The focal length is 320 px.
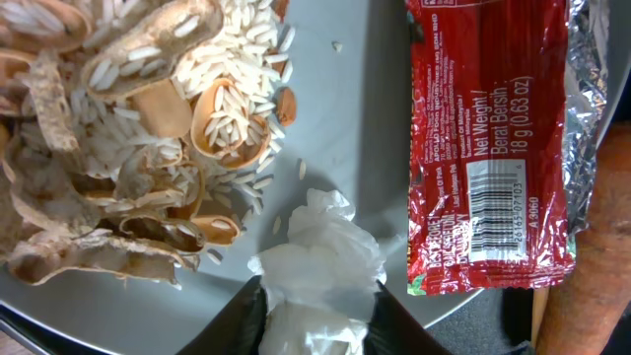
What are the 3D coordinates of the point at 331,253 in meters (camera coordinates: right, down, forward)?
(0.004, 0.021, 0.088)

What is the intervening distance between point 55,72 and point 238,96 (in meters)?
0.04

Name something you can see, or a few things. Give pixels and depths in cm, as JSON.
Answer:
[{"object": "red wrapper", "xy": [493, 148], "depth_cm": 9.5}, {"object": "crumpled white tissue", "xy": [325, 246], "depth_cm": 9.1}, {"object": "plate", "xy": [344, 117], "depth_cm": 10.1}, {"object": "carrot", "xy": [601, 246], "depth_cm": 11.1}]

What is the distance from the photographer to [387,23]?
0.304ft

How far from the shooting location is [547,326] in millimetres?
138

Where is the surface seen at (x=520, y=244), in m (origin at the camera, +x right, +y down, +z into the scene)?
(0.064, 0.021, 0.100)

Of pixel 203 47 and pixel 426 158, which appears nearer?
pixel 203 47

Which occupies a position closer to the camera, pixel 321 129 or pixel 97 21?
pixel 97 21

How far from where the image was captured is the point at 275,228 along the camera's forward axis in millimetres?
112

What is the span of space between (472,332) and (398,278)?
6.0 centimetres

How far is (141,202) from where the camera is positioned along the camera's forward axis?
8.1 cm

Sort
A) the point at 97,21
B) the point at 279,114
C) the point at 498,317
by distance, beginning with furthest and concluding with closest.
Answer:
the point at 498,317
the point at 279,114
the point at 97,21

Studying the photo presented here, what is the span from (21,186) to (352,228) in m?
0.08

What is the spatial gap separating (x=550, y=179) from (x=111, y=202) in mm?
120

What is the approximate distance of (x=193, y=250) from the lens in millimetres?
92

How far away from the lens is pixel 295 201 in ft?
0.36

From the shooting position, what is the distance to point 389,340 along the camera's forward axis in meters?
0.07

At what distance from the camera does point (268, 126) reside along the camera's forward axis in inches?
3.60
